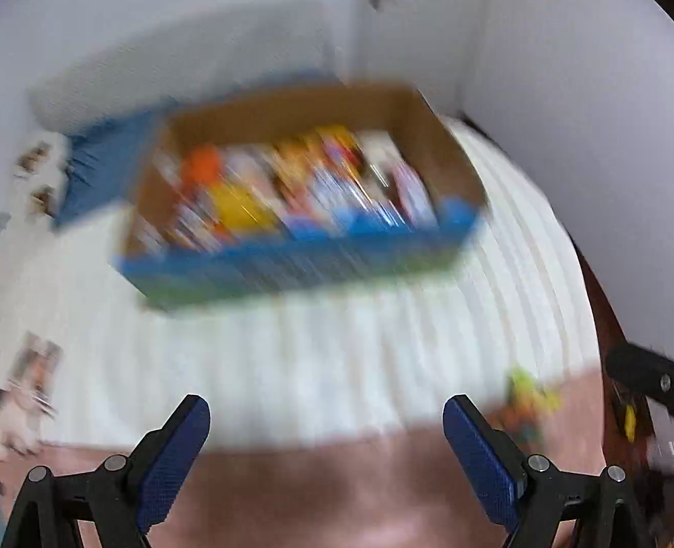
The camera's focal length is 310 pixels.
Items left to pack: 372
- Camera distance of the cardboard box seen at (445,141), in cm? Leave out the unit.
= 30.6
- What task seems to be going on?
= sorting small colorful items
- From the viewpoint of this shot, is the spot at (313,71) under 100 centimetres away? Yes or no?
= no
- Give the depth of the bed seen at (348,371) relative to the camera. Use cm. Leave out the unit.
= 28.3
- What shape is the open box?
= rectangular
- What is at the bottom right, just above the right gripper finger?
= a small green, yellow and orange item
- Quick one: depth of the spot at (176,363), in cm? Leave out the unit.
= 27.5
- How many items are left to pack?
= 372 items
